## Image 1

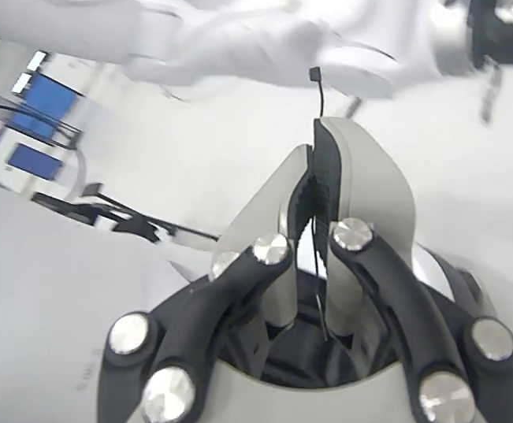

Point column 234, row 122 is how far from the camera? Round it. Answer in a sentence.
That's 2.3 meters.
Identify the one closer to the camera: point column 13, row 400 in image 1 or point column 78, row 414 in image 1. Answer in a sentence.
Point column 13, row 400 in image 1 is closer.
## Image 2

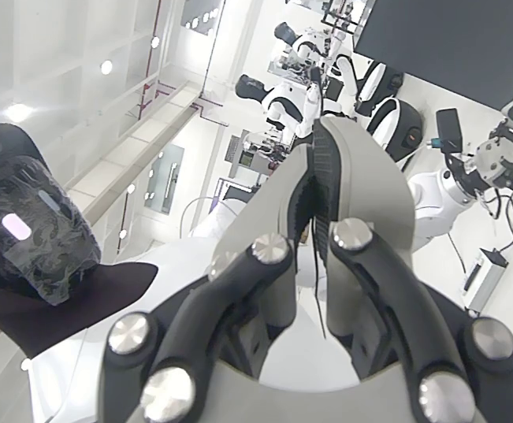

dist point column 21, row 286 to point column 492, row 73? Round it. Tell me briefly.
Close to 2.0 meters.
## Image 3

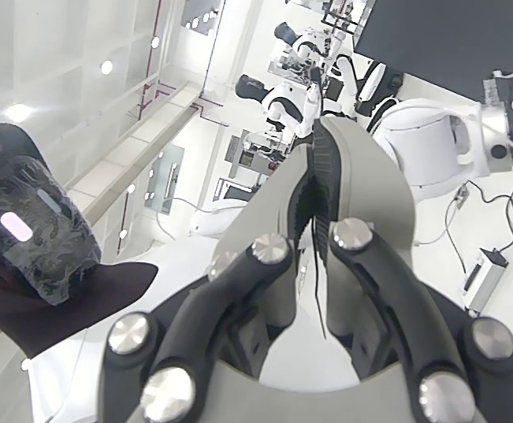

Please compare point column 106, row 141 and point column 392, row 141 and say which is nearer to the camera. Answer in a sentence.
Point column 392, row 141 sits closer.
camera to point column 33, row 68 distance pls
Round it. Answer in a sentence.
Point column 33, row 68 sits about 4.7 meters away.
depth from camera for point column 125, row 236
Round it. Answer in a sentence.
I'd estimate 7.1 meters.
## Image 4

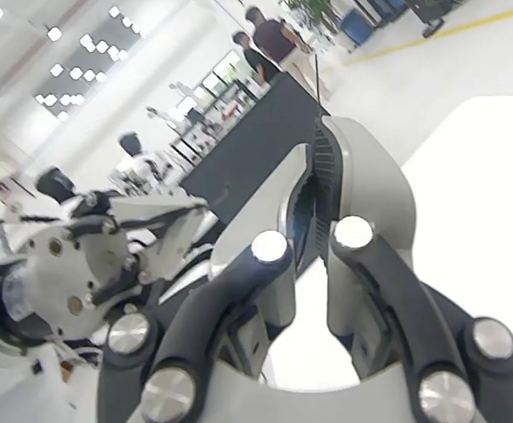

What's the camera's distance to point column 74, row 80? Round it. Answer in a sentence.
That's 6.7 meters.
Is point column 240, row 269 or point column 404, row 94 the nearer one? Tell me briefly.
Closer: point column 240, row 269
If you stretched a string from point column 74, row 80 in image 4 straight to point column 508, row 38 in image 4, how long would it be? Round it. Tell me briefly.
About 6.8 meters apart.
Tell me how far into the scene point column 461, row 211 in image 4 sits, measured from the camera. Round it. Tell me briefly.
About 0.5 meters.
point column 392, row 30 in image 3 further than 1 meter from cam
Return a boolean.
true
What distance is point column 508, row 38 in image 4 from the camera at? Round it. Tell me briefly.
Approximately 2.1 meters.
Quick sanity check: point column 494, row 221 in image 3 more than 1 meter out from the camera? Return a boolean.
true
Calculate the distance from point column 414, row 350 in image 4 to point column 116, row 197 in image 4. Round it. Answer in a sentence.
My estimate is 0.2 meters.
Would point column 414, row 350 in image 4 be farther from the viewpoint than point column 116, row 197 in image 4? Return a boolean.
false
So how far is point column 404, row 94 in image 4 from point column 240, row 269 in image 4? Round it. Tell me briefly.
About 3.3 meters, straight-line.
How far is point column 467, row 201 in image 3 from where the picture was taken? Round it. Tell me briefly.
1.9 meters or so.
